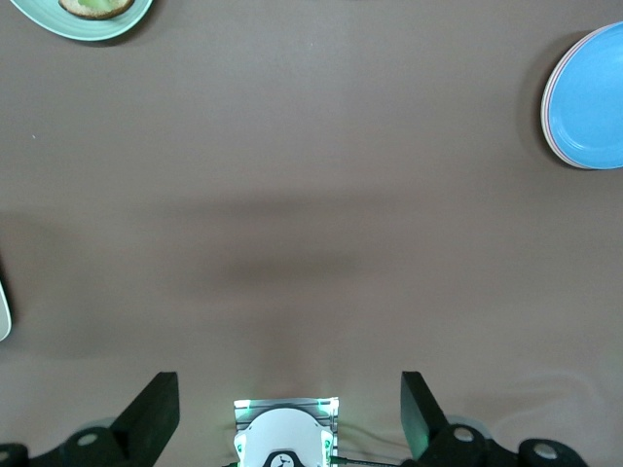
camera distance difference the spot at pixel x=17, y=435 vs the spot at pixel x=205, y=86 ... 6.7 inches
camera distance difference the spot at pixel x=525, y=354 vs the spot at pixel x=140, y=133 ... 6.7 inches
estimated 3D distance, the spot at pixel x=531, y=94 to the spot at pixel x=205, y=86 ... 18.4 inches
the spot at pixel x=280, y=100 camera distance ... 20.8 inches
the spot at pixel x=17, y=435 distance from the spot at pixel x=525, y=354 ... 37.3 inches
